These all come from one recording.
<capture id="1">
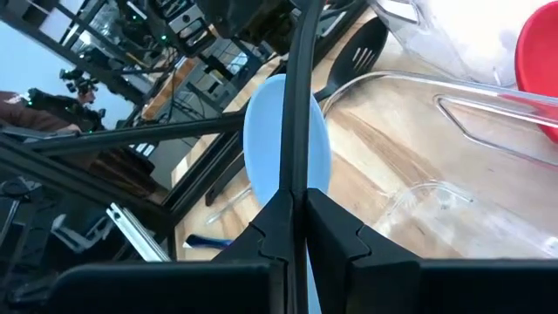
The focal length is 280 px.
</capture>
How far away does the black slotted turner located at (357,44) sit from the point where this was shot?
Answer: 13.8 inches
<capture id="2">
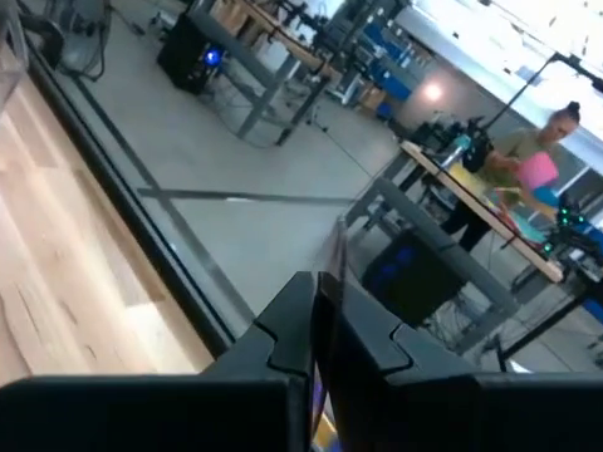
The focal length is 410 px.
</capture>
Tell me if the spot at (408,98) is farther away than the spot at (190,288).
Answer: yes
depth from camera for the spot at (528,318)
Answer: 114.8 inches
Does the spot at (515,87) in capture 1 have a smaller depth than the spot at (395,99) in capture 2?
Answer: yes
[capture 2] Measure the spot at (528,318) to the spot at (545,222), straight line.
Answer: 26.7 inches
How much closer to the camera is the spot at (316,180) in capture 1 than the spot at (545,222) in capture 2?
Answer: 104.7 inches
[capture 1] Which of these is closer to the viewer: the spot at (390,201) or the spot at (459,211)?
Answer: the spot at (459,211)
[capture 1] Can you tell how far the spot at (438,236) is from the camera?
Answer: 7.6 inches
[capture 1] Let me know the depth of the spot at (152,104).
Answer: 54.3 inches
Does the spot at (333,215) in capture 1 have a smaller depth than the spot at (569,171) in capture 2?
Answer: yes
